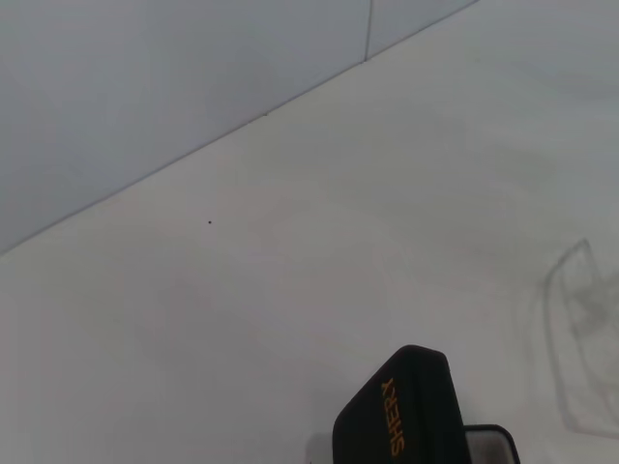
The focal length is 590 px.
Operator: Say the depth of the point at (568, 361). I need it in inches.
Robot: 12.6 inches
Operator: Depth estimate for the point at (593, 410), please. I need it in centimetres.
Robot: 29.7 centimetres
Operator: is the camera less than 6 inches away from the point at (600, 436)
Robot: no
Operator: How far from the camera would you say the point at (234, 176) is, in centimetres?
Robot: 43.2 centimetres
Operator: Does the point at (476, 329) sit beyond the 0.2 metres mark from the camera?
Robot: yes
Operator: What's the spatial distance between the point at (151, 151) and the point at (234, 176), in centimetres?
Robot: 6.1 centimetres
